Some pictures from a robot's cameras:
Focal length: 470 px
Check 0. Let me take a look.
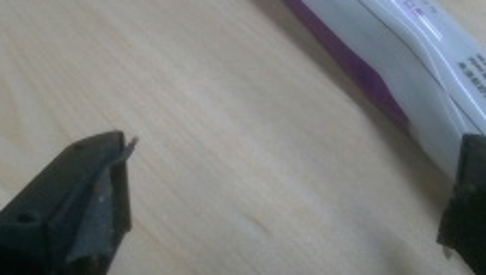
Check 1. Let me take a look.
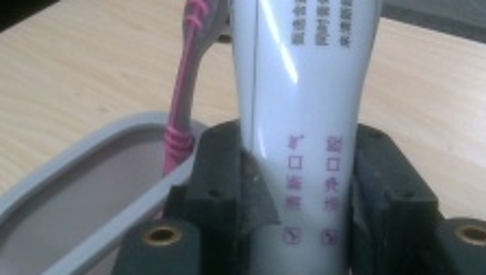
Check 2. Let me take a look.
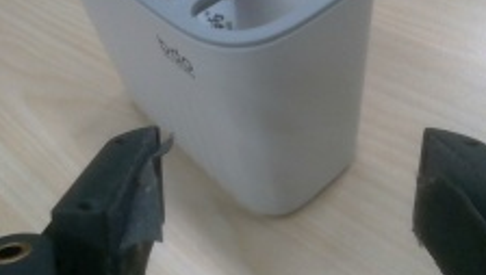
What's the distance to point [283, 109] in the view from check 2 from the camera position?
Roughly 17.2 cm.
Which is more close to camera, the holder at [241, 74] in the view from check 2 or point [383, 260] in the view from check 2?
The holder at [241, 74] in the view from check 2 sits closer.
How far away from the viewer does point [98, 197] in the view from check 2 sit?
About 7.2 cm from the camera.
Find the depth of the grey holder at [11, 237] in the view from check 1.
It's about 13.3 cm away.
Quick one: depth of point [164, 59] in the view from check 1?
Estimated at 38.0 cm.
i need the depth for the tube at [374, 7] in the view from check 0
It's 13.1 cm away.
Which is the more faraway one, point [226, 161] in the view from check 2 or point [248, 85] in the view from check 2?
The farther one is point [226, 161] in the view from check 2.
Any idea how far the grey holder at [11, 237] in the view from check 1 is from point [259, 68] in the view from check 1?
Somewhere around 9.2 cm.
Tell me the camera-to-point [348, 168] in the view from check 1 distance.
8.8 cm from the camera.
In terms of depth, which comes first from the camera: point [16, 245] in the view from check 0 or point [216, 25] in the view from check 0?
Pretty sure it's point [16, 245] in the view from check 0.
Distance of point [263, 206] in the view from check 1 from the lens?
It's roughly 8.5 cm from the lens.
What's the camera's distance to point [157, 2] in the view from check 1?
It's roughly 44.8 cm from the lens.
